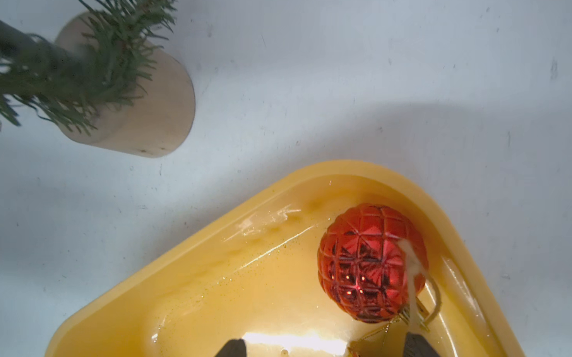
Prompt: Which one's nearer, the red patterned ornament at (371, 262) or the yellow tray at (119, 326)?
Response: red patterned ornament

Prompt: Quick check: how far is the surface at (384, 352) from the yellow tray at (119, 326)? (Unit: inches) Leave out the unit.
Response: 6.7

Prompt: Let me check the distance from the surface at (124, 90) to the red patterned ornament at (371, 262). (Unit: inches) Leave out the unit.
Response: 5.9

